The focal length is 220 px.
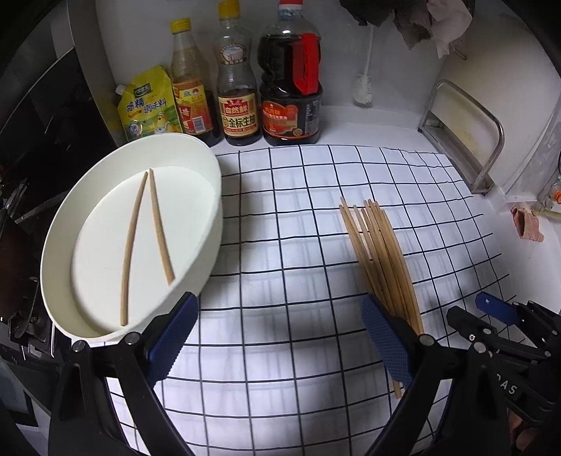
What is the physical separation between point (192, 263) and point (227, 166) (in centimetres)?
20.4

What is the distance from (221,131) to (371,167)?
0.909 ft

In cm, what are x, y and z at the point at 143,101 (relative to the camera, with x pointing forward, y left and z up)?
(28.7, 25.9, 25.3)

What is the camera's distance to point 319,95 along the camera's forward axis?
0.274 m

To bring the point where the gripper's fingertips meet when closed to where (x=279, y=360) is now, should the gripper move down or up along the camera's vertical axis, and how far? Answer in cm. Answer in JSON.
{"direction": "down", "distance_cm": 8.6}

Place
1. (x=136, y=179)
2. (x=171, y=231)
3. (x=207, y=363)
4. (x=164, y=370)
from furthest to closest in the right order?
1. (x=136, y=179)
2. (x=171, y=231)
3. (x=207, y=363)
4. (x=164, y=370)

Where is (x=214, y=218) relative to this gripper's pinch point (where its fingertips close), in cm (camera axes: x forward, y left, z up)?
(4.2, 5.4, 4.9)

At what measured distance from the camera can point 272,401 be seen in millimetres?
160

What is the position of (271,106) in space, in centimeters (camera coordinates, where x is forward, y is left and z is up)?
(28.2, 1.3, 19.4)

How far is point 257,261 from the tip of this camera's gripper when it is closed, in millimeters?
111

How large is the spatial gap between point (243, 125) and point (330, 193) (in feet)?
0.596

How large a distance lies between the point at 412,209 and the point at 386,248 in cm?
9.0

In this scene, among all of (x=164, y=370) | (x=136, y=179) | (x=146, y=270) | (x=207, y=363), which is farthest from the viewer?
(x=136, y=179)

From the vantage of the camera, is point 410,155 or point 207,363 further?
point 410,155

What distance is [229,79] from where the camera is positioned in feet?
0.836

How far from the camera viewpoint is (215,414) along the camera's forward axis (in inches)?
5.86

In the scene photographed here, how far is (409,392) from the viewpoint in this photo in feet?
0.139

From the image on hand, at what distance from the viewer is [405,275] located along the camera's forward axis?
0.222 m

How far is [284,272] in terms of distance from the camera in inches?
9.13

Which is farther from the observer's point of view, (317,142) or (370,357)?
(317,142)

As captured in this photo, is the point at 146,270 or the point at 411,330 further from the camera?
the point at 146,270

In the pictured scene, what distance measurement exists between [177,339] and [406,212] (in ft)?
1.018

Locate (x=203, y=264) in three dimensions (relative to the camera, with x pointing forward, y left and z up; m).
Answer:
(0.177, 0.066, -0.025)

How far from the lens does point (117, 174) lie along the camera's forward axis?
271 mm

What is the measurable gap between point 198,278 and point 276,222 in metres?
0.125

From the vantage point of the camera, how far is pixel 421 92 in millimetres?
328

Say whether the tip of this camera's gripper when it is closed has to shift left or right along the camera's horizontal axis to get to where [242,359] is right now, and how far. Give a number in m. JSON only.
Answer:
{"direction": "left", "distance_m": 0.036}
